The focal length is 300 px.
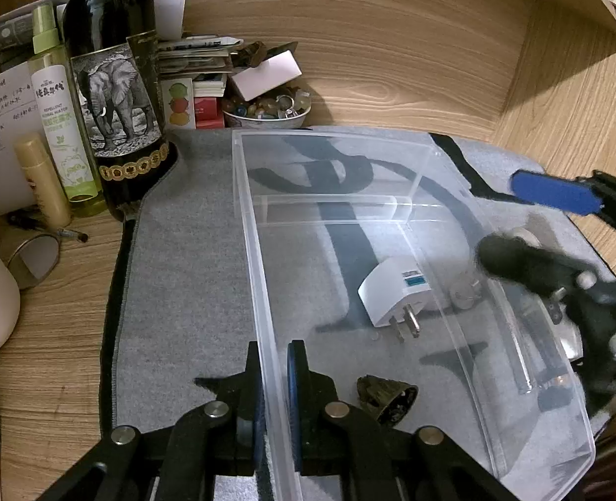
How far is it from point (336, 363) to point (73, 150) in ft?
0.878

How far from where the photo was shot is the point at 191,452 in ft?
0.179

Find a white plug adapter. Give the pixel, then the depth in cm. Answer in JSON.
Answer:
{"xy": [397, 296], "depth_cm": 17.1}

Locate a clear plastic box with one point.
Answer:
(250,222)

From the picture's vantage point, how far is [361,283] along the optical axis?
199mm

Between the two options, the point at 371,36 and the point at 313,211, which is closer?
the point at 313,211

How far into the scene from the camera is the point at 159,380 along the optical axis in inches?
5.85

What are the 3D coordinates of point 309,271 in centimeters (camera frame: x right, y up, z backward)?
(0.1, -1.5, -21.7)

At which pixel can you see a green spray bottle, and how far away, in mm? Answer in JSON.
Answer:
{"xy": [61, 118], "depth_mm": 169}

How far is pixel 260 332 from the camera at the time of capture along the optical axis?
0.333 ft

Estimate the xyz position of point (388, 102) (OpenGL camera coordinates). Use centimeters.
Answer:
(13.0, 23.4, -42.8)

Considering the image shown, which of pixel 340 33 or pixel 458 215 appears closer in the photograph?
pixel 458 215

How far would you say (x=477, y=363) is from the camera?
0.608 feet

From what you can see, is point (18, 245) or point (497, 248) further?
point (18, 245)

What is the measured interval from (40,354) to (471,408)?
0.307 meters

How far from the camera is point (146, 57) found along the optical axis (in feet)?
0.518

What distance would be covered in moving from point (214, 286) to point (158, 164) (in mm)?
115

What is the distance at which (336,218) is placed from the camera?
0.258 metres

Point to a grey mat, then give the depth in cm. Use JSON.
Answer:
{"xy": [189, 276], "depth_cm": 20.0}

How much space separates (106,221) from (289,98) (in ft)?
0.772

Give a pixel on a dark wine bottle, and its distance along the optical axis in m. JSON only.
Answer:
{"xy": [115, 103], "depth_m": 0.160}

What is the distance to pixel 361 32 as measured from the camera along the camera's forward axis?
1.103 ft
